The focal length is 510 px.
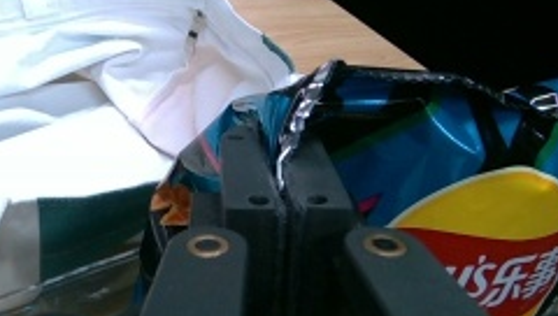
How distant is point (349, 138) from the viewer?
122mm

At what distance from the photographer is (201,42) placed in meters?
0.361

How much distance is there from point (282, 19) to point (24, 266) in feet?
1.589

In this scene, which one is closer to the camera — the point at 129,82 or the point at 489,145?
the point at 489,145

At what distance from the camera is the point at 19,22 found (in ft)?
1.080

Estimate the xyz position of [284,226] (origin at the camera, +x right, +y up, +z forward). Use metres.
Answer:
(0.001, -0.011, 0.084)

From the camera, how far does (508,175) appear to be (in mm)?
125

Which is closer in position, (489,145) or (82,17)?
(489,145)

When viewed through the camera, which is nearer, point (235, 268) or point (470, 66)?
point (235, 268)

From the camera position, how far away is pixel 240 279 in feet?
0.214

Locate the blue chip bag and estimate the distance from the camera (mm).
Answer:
[473,196], 127 mm

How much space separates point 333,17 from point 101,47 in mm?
378

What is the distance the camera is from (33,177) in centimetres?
29.9

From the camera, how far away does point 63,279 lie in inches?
7.33

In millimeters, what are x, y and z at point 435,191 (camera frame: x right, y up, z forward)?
(37, -8, 127)

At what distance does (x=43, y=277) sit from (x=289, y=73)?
168 mm

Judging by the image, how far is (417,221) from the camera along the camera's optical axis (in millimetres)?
130

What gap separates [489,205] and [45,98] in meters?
0.303
